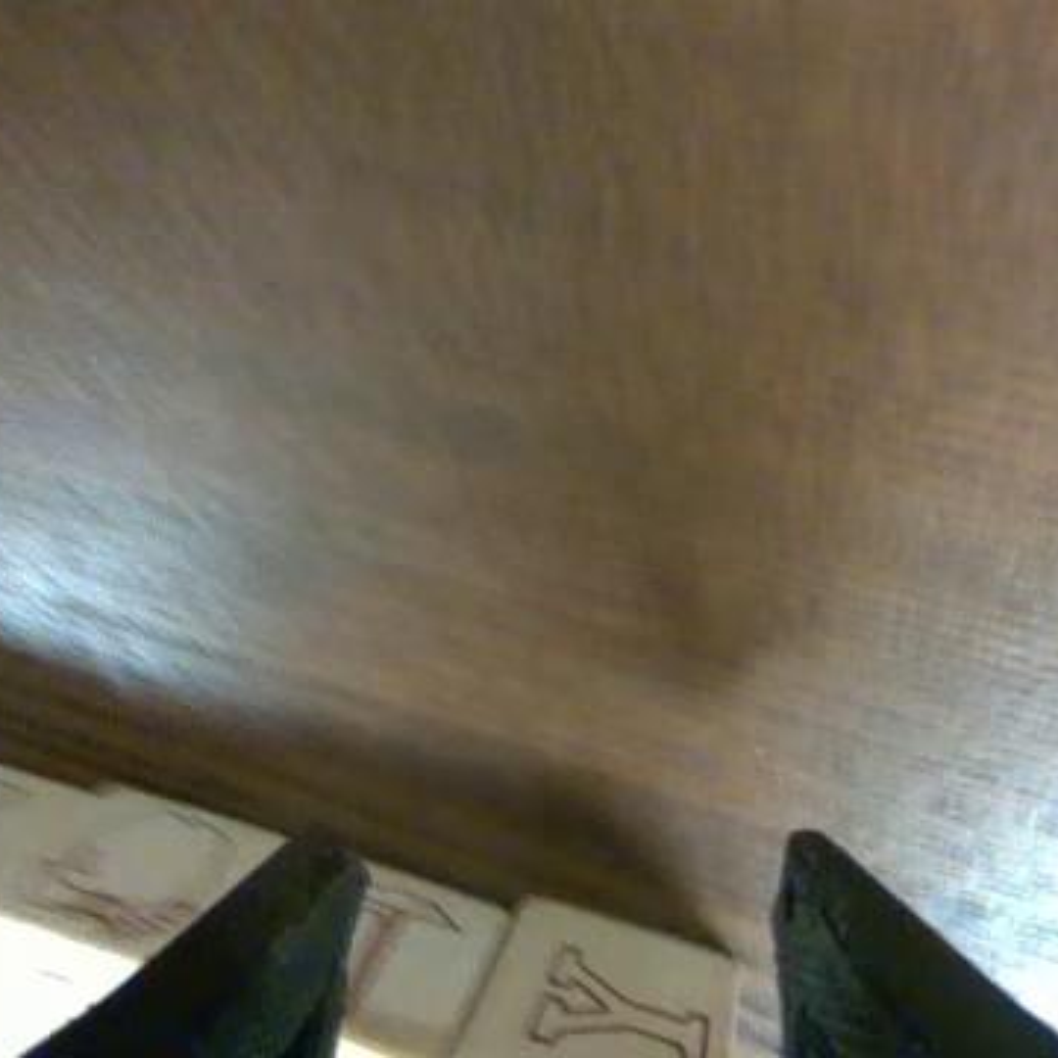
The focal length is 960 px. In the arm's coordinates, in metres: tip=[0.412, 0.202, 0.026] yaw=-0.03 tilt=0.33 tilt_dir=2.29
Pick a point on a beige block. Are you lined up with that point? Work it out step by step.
Beige block: pixel (603, 988)
Where the gripper would land: (609, 754)
Offset right in the picture ≈ 0.002 m
Offset up in the picture ≈ -0.026 m
Picture right, in the arm's axes = (cos(yaw), sin(yaw)) = (cos(-0.03), sin(-0.03)) = (1.000, -0.030)
Picture up, in the arm's axes = (-sin(yaw), cos(yaw)) = (0.030, 1.000)
Move = offset right * picture right + offset up * picture up = 0.002 * (1.000, -0.030) + (-0.026) * (0.030, 1.000) = (0.001, -0.026) m
Target = tip + move = (0.412, 0.202) + (0.001, -0.026) = (0.413, 0.176) m
Length of the move = sqrt(0.001^2 + (-0.026)^2) = 0.026 m
Lined up (within 0.02 m)? 0.026 >= 0.02, so no
